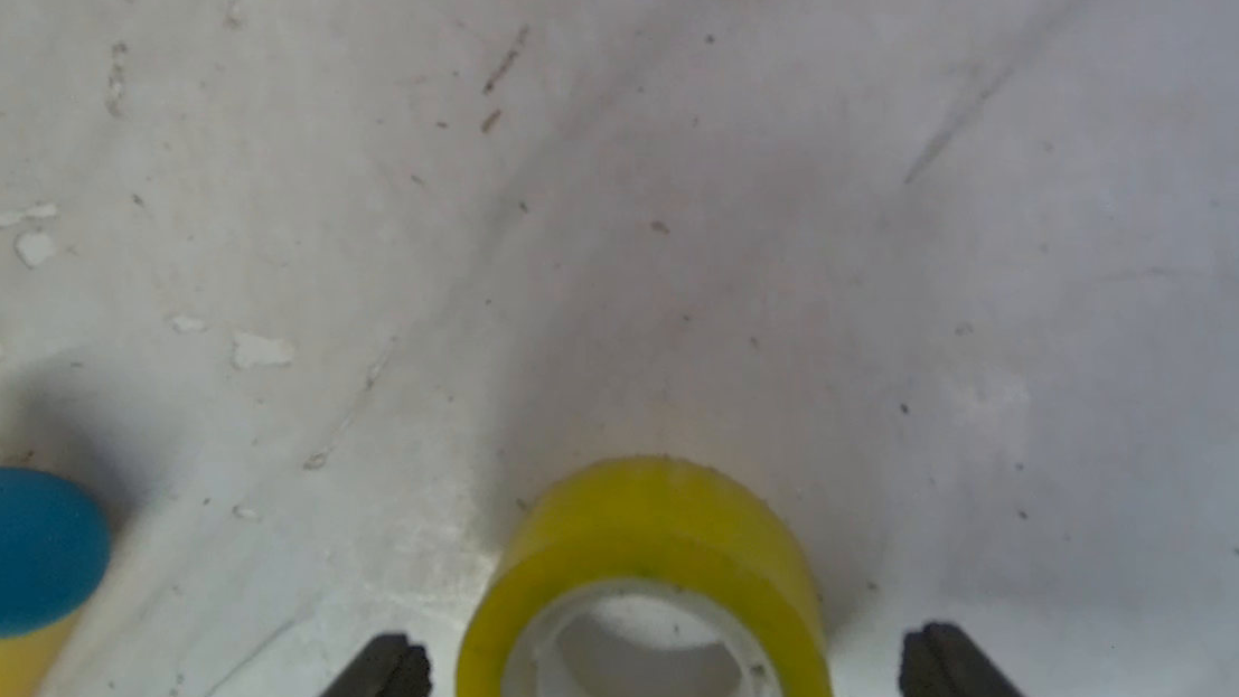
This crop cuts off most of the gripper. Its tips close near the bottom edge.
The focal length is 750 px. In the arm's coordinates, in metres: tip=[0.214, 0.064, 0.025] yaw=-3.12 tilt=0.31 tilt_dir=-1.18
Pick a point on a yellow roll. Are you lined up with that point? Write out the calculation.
Yellow roll: pixel (644, 696)
Where the gripper would land: (674, 590)
Error right in the picture ≈ -0.004 m
Error up in the picture ≈ -0.015 m
Picture right, in the arm's axes = (cos(yaw), sin(yaw)) = (cos(-3.12), sin(-3.12)) = (-1.000, -0.022)
Picture up, in the arm's axes = (-sin(yaw), cos(yaw)) = (0.022, -1.000)
Move = error right × picture right + error up × picture up = -0.004 × (-1.000, -0.022) + (-0.015) × (0.022, -1.000) = (0.004, 0.015) m
Target = tip + move = (0.214, 0.064) + (0.004, 0.015) = (0.218, 0.079) m
Distance to move = √(0.004² + 0.015²) = 0.016 m
Lined up (within 0.02 m)? 0.016 < 0.02, so yes
